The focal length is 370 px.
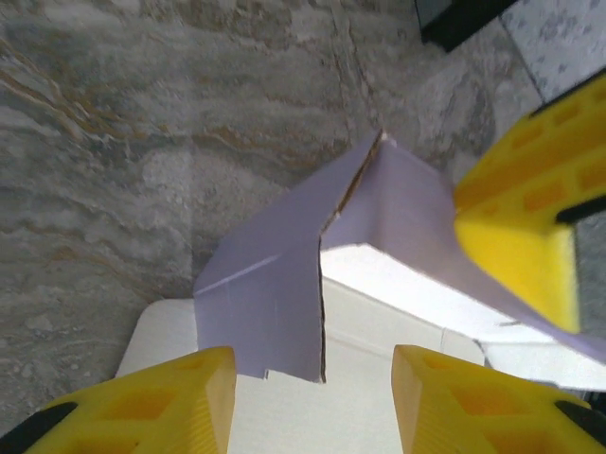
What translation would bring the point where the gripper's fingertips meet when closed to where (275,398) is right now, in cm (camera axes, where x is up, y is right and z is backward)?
(-6.9, -2.1, -13.1)

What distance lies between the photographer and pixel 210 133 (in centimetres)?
24.3

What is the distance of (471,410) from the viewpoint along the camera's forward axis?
0.230ft

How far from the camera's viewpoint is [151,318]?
0.653 feet

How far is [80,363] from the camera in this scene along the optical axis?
0.584ft

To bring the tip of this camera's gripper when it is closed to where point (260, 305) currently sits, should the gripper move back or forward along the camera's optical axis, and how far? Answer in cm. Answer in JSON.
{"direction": "forward", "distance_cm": 4.0}

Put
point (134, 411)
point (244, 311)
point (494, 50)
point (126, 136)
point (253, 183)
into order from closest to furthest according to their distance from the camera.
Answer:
point (134, 411) < point (244, 311) < point (126, 136) < point (253, 183) < point (494, 50)

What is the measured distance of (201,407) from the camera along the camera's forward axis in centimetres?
6.7

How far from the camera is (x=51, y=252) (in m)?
0.182

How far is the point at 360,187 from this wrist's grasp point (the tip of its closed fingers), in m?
0.056

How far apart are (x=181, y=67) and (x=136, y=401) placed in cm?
22.8

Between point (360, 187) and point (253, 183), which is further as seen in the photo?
point (253, 183)

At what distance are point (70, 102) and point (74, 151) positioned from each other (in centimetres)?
2.9

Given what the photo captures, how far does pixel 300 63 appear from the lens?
0.300 metres

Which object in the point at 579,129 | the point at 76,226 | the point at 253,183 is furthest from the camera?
the point at 253,183

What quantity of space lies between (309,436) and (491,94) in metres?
0.435

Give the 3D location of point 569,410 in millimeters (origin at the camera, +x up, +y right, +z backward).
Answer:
(-30, 43, -60)

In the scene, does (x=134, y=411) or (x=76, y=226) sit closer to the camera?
(x=134, y=411)

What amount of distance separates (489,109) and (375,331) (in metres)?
0.322

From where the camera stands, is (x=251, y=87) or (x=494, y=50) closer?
(x=251, y=87)

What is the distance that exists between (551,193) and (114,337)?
19.7cm

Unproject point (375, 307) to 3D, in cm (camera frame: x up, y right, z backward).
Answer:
(-6.1, 5.1, -28.1)

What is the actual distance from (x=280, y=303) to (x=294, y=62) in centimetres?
23.6

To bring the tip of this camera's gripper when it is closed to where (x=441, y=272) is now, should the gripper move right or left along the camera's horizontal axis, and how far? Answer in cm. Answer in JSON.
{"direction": "right", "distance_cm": 4.0}

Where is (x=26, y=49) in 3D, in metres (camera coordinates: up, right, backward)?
(0.096, -0.151, -0.198)

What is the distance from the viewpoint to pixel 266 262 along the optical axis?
0.425 ft

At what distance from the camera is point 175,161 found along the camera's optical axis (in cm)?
22.6
